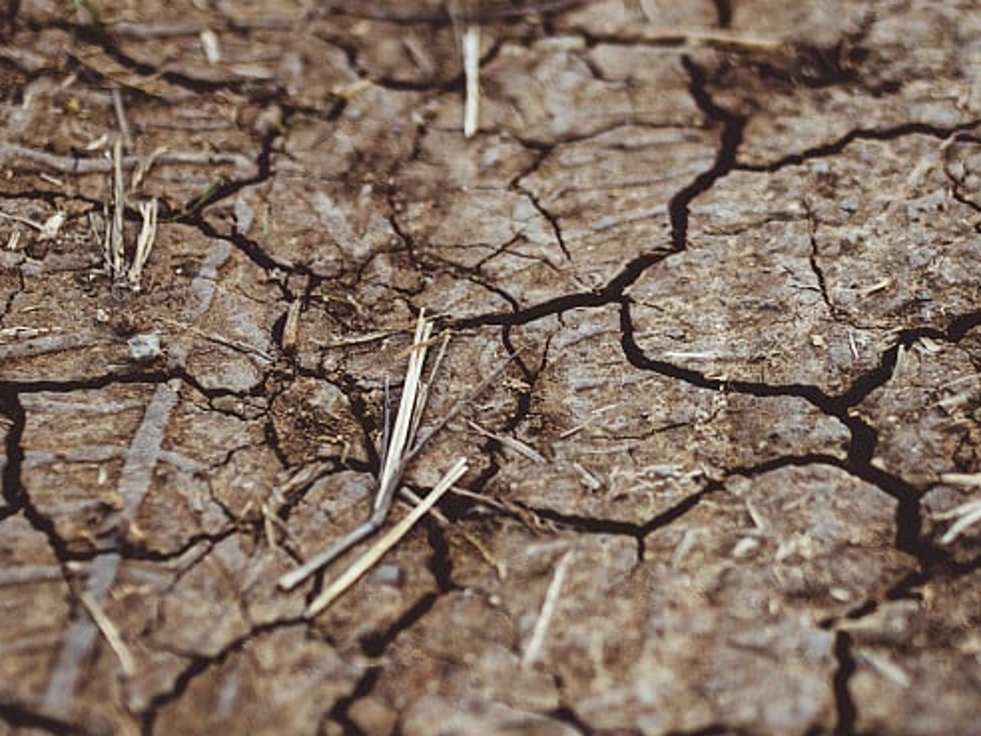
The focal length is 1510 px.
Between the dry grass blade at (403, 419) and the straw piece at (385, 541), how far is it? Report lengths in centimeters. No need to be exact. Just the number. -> 4
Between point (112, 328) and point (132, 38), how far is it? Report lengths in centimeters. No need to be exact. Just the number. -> 12
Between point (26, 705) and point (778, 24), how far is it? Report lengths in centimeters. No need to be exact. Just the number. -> 31
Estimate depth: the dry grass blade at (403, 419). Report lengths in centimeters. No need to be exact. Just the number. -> 41
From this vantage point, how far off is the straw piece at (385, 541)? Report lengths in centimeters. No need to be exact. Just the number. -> 39
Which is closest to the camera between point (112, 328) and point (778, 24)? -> point (112, 328)
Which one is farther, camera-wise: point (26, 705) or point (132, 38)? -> point (132, 38)
